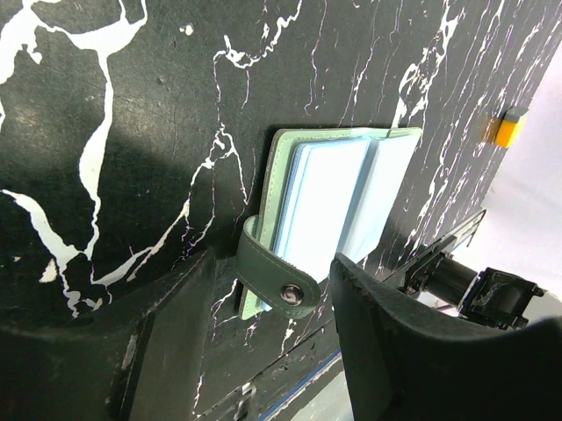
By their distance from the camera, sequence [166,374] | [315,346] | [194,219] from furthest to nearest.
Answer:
[315,346] > [194,219] > [166,374]

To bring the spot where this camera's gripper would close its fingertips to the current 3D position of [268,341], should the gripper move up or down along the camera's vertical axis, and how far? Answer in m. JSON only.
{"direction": "down", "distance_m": 0.069}

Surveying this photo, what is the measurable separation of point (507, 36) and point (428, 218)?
202mm

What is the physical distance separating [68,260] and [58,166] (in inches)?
1.21

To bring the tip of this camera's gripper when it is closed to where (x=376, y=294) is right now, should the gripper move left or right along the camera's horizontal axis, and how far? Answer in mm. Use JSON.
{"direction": "right", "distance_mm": 30}

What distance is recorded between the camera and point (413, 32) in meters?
0.197

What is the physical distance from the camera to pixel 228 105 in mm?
124

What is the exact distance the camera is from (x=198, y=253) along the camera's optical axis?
0.138 metres

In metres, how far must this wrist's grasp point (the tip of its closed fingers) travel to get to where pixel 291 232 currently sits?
0.027

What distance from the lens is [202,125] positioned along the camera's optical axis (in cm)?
11.9

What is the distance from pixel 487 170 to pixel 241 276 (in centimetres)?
57.0

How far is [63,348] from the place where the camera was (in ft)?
0.150

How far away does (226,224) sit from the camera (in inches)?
5.93

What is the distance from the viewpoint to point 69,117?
0.088 meters

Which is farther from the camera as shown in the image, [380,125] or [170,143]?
[380,125]

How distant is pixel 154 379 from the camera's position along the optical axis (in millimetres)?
78

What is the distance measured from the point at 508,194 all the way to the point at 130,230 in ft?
2.539

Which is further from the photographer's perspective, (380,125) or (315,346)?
(315,346)

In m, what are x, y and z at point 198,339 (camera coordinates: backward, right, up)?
(-0.119, -0.027, -0.044)

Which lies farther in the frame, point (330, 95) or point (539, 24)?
point (539, 24)

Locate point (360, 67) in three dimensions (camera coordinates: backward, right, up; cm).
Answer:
(-17.4, 4.4, 7.4)

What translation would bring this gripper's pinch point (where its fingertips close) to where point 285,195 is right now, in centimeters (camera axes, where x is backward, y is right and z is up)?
(-1.1, 0.7, 2.7)

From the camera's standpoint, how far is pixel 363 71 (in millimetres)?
176

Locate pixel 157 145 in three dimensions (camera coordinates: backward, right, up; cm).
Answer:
(-11.0, -3.7, 2.2)

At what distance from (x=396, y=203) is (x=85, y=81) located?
10.58 inches

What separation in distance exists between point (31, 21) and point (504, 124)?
56.4 centimetres

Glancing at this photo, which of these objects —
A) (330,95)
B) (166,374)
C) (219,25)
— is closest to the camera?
(166,374)
